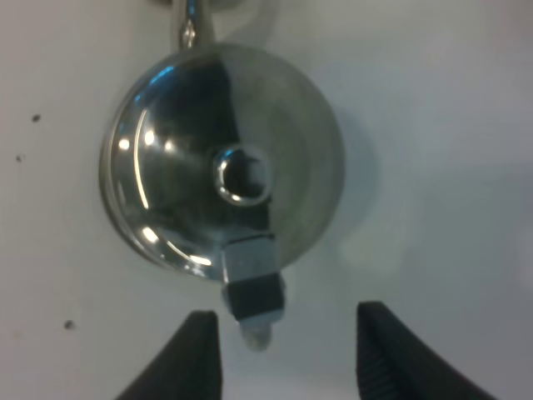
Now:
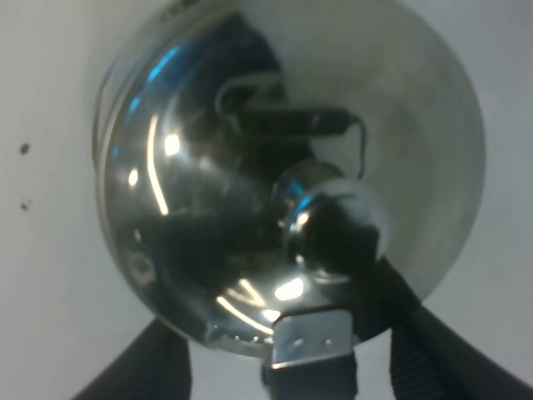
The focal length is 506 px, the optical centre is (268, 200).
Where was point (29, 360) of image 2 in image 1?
out of view
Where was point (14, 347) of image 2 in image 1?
out of view
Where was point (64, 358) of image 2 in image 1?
out of view
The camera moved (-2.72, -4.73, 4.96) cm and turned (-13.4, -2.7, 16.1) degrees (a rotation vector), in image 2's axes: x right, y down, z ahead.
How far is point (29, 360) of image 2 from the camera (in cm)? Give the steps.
Match in image 1: out of view, so can't triangulate
Depth by eye ≈ 18.8 cm
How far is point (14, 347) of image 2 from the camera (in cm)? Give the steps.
Match in image 1: out of view, so can't triangulate
Depth by eye ≈ 18.6 cm
